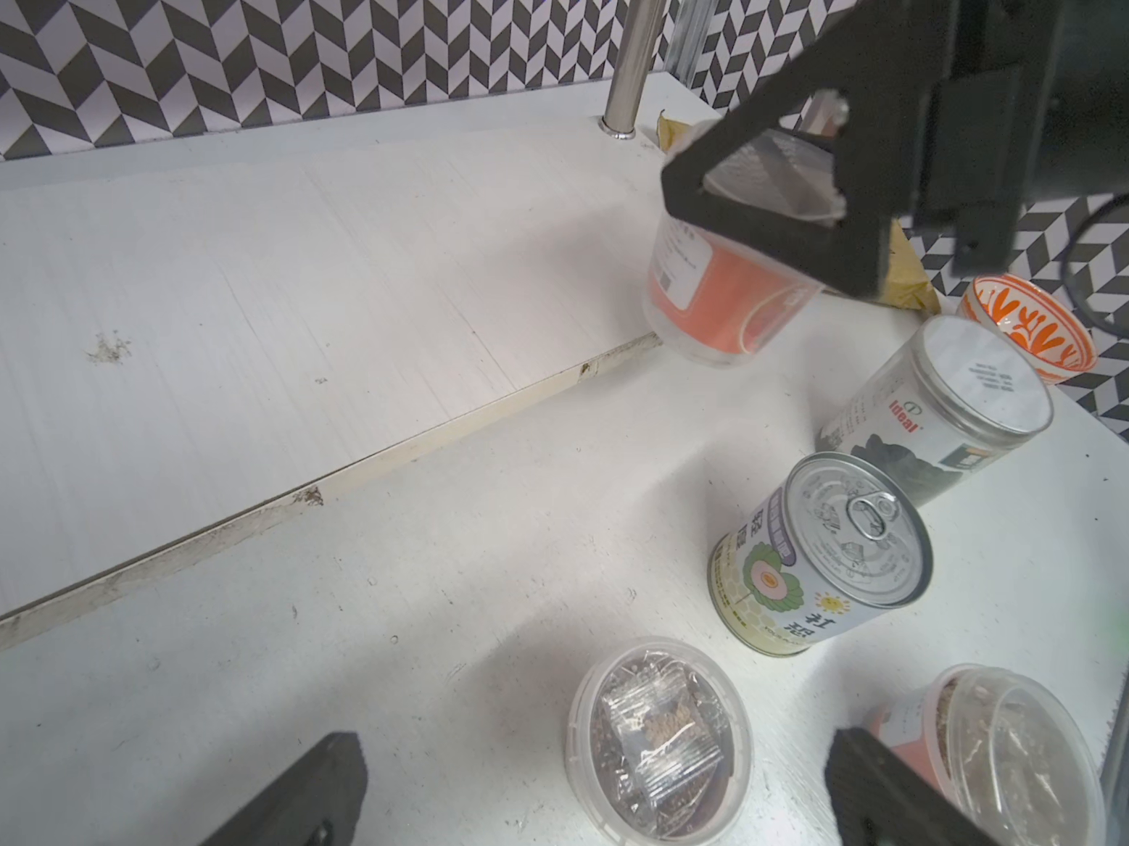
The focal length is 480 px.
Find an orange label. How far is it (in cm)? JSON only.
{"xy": [723, 287], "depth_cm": 20.5}
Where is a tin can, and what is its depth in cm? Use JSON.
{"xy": [822, 557], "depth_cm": 21.2}
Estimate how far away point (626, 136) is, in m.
0.40
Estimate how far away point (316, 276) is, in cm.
25.2
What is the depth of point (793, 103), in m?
0.14
